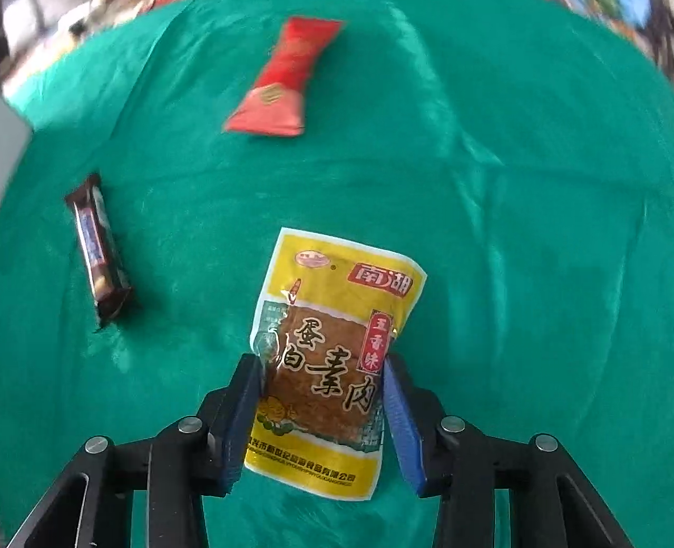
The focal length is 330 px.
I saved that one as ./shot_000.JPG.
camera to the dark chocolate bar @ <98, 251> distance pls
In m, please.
0.146

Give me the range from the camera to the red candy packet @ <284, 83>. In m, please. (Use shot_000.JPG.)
0.174

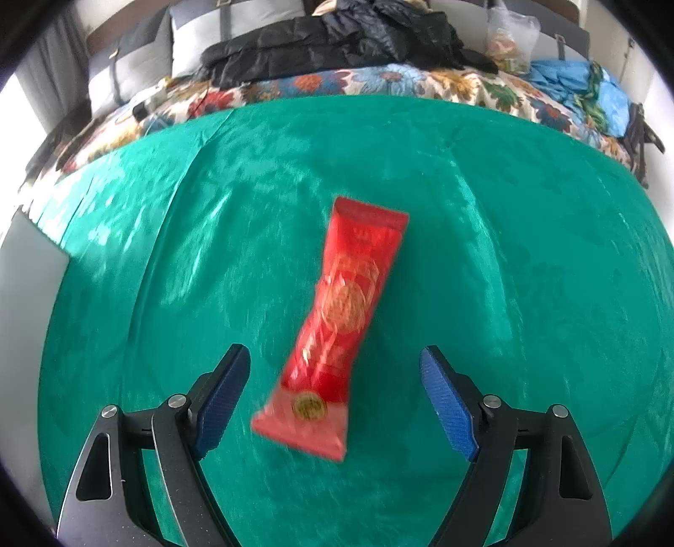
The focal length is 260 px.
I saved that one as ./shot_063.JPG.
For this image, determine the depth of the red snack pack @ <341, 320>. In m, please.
0.108

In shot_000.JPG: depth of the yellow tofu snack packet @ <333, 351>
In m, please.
0.127

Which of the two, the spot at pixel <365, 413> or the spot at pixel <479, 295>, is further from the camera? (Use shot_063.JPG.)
spot at pixel <479, 295>

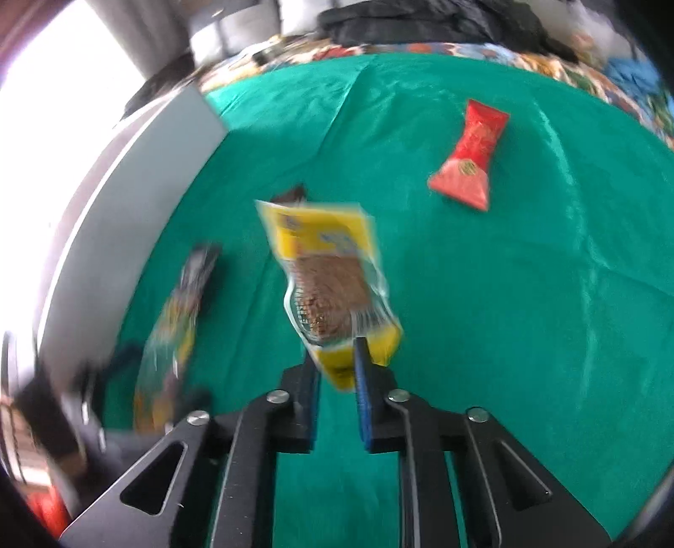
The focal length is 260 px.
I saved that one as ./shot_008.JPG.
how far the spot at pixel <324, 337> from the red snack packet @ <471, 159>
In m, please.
0.181

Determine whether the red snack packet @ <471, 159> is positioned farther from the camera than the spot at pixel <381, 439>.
yes

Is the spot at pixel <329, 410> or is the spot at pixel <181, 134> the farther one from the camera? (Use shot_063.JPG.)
spot at pixel <181, 134>

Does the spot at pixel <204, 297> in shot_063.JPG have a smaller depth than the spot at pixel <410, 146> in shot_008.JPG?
yes

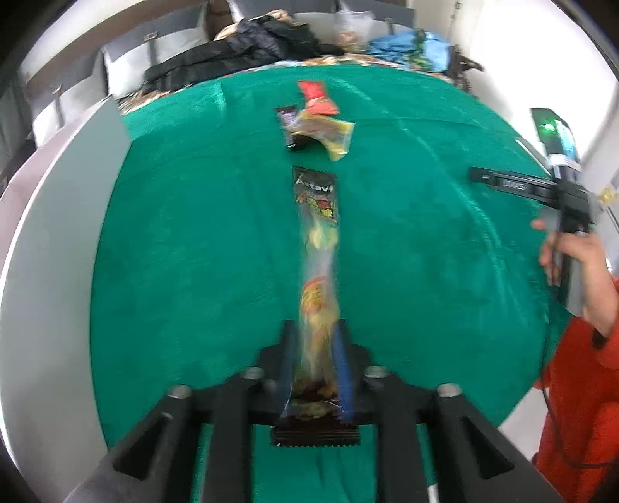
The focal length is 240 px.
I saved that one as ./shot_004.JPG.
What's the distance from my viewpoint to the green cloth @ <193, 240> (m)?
0.181

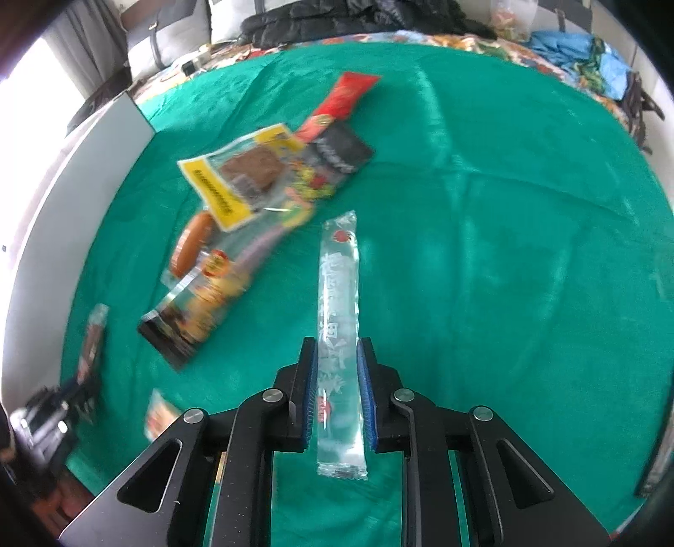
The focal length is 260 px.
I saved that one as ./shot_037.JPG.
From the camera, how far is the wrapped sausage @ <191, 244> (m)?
0.168

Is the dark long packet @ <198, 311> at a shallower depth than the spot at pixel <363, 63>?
yes

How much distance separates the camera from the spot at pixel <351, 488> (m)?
0.117

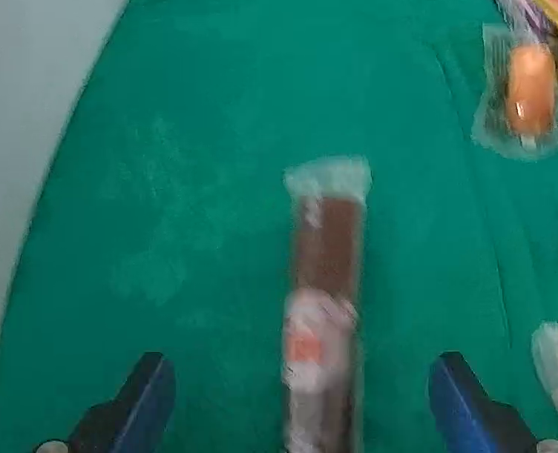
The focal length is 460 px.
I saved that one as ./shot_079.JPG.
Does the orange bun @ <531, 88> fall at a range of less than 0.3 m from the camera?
yes

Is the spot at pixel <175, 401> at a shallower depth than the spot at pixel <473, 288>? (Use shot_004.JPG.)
yes

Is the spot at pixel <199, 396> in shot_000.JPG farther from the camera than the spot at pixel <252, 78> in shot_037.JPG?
no

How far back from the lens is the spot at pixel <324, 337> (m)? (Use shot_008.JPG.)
0.125

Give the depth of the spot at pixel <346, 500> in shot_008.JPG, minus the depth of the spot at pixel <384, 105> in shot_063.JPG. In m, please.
-0.099

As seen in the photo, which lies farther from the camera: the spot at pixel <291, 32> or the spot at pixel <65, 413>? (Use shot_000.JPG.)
spot at pixel <291, 32>

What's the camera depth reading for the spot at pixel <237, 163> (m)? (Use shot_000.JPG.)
0.177

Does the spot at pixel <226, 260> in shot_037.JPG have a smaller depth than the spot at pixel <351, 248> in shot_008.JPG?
no

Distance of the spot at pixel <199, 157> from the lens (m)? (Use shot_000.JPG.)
0.181

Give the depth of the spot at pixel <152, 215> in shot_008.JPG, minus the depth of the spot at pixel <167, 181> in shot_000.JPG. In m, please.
0.079

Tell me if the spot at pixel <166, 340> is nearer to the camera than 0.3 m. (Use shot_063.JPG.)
yes

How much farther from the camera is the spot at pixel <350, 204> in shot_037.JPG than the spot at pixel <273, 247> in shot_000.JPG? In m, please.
0.028

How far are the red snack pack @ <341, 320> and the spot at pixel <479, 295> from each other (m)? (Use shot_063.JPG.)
0.080

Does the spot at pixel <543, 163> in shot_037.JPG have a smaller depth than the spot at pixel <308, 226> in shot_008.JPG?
no

